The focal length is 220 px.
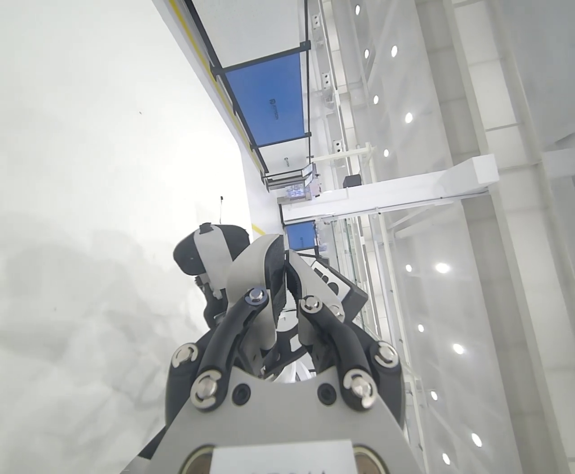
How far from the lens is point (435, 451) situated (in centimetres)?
377.7

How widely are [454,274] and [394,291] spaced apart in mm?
1435

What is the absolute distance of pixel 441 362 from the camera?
3664mm

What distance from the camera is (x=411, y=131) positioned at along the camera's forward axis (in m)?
3.757

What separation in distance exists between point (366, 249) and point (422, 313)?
71.94 inches

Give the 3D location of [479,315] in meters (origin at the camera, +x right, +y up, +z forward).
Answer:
(2.875, -0.944, 2.930)

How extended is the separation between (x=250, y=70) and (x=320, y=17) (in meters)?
3.341

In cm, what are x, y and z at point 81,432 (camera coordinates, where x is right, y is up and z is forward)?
(-14.5, -13.0, 13.8)

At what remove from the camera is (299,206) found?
424.2 cm

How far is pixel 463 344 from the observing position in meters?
3.199

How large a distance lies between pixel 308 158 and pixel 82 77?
12.465 feet

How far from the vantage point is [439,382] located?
3.729m

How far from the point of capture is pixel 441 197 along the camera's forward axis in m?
3.470

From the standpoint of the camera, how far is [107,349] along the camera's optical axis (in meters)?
0.170

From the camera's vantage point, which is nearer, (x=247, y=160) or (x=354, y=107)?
(x=247, y=160)

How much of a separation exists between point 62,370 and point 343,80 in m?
6.018

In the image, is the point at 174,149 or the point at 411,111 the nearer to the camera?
the point at 174,149

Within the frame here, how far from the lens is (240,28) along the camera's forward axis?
5.736 ft

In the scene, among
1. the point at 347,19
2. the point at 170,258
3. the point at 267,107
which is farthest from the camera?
the point at 347,19

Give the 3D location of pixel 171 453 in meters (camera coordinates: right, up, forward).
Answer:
(-0.028, -0.051, 0.049)

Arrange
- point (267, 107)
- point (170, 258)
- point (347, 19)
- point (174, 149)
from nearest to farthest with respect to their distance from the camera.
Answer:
point (170, 258) → point (174, 149) → point (267, 107) → point (347, 19)

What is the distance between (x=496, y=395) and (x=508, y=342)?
0.783 metres

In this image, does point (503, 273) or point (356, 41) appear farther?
point (356, 41)
